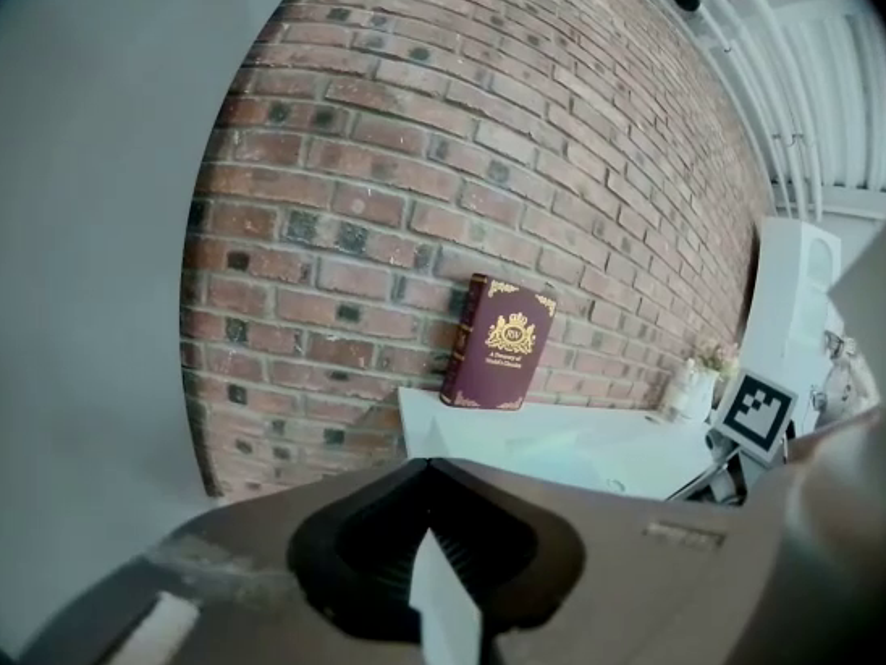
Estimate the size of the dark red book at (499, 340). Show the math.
Actual size ≈ 21.2 cm
Edges: (482, 407), (515, 285)
Apparent size = √((515 - 482)² + (407 - 285)²) = 126 px
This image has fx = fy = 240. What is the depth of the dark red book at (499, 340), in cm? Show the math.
Distance from the camera = focal length × actual size / apparent size = 240 × 21.2 / 126 = 40.4 cm
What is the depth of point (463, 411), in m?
0.390
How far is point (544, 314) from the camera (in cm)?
38.9
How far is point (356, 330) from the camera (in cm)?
38.1
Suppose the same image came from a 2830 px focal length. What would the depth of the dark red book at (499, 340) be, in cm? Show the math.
Distance from the camera = focal length × actual size / apparent size = 2830 × 21.2 / 126 = 476.2 cm
